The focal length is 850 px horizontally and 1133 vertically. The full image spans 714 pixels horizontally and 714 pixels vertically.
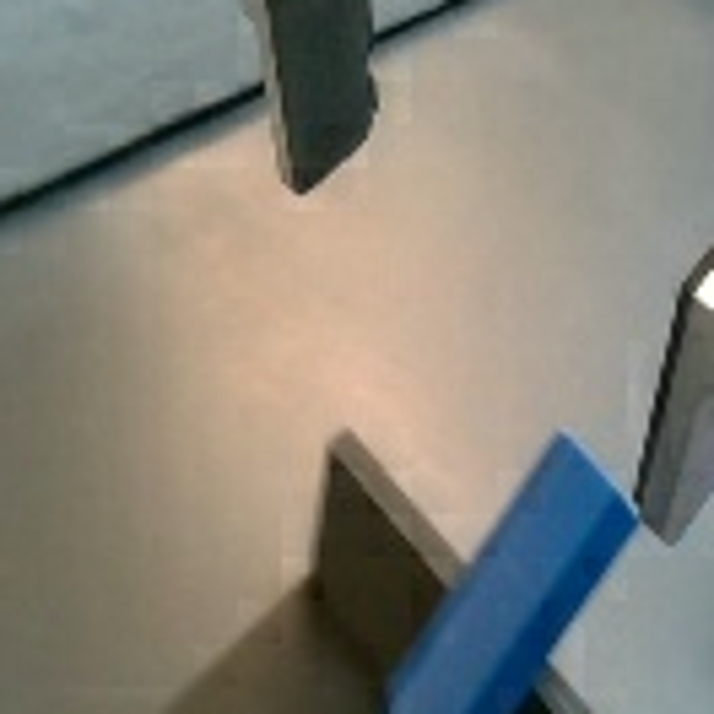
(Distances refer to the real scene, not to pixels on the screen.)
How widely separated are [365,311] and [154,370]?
75 millimetres

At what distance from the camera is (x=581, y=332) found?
31.7 cm

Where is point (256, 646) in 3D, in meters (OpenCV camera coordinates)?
(-0.026, 0.057, 0.218)

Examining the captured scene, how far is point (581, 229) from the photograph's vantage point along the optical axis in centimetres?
35.2

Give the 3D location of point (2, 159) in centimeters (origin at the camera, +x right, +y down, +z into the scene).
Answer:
(-11.6, -4.8, 29.6)

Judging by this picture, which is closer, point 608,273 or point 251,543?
point 251,543

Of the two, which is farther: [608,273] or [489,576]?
[608,273]

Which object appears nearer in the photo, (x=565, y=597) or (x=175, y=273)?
(x=565, y=597)

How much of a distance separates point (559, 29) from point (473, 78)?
73mm

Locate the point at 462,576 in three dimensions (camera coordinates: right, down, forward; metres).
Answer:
(0.022, 0.034, 0.173)

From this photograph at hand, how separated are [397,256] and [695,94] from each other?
8.20 inches

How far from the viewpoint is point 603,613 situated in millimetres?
249

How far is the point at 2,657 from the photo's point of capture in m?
0.215

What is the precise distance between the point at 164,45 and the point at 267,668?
194 mm

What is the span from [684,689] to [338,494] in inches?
4.60

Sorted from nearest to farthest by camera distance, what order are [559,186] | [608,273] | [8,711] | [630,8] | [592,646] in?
[8,711] < [592,646] < [608,273] < [559,186] < [630,8]

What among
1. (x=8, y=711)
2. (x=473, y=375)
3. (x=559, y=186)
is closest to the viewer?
(x=8, y=711)

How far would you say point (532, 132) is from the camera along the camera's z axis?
38.5 centimetres

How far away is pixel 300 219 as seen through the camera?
1.068 ft

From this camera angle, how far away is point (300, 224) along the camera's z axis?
12.74 inches

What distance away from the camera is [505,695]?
16.3cm

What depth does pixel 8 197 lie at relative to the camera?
29.7 cm

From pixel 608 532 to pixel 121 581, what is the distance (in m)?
0.134
